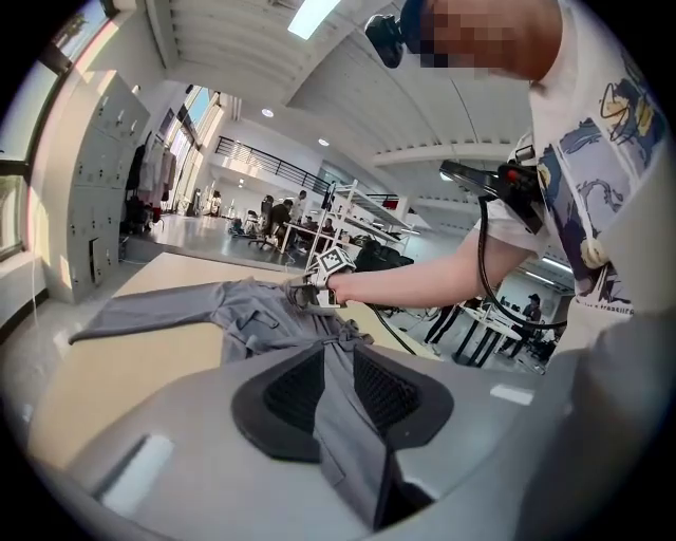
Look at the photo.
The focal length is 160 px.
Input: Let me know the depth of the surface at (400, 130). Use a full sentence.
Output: The depth at the surface at (400, 130) is 182.6 centimetres.
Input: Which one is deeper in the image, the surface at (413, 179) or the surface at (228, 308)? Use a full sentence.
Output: In terms of distance to the camera, between the surface at (228, 308) and the surface at (413, 179) the larger belongs to the surface at (413, 179).
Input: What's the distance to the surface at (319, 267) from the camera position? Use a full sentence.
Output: The depth of the surface at (319, 267) is 42.9 centimetres.
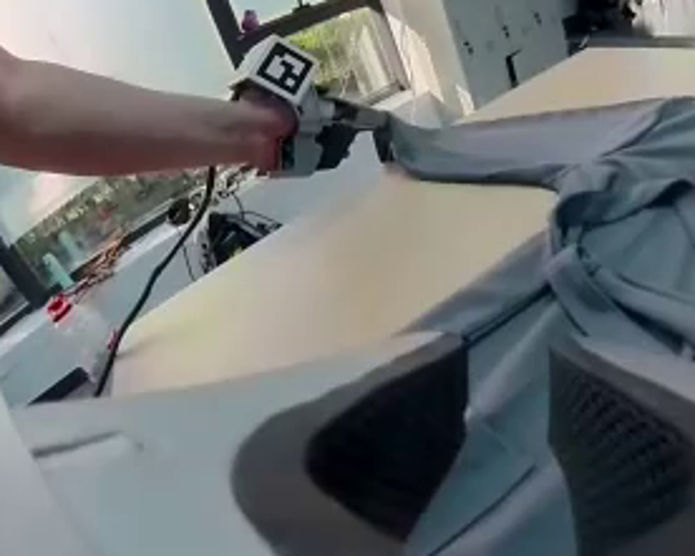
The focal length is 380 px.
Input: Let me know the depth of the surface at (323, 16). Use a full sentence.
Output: The depth at the surface at (323, 16) is 199.5 centimetres.
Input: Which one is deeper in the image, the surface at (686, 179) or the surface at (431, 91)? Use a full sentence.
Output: In terms of distance to the camera, between the surface at (431, 91) and the surface at (686, 179) the larger belongs to the surface at (431, 91).
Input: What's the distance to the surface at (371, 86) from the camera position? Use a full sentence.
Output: The depth of the surface at (371, 86) is 237.5 centimetres.
